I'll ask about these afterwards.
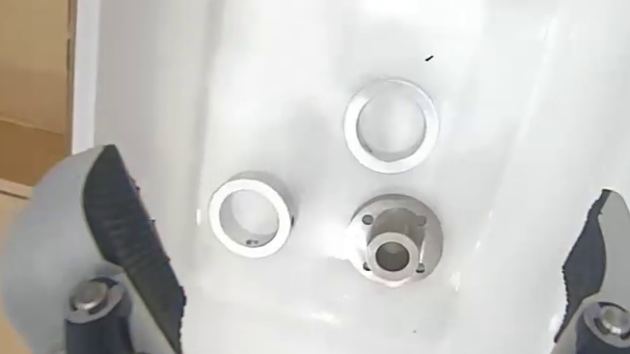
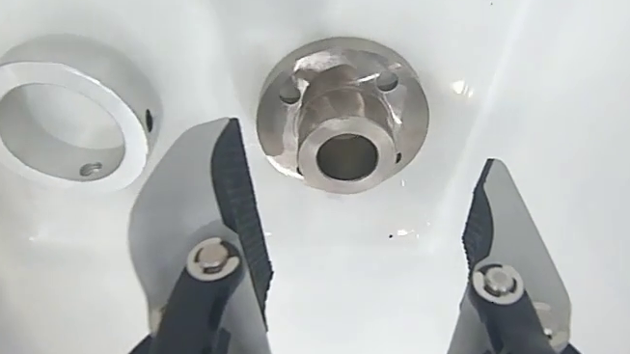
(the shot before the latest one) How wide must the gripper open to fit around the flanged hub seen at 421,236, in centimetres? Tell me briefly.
5.5 cm or so.
